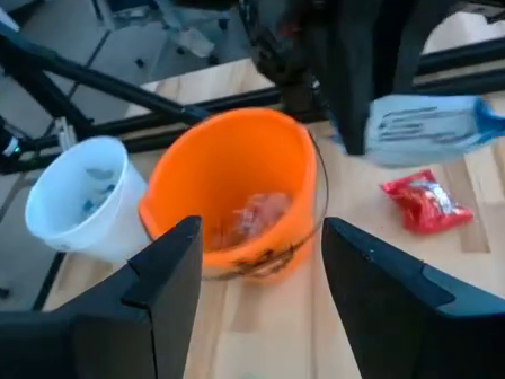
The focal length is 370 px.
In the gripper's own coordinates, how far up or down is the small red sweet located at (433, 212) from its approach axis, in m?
0.103 meters down
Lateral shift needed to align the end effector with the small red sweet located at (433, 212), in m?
0.181 meters to the right
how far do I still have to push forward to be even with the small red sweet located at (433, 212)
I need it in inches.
8.8 inches
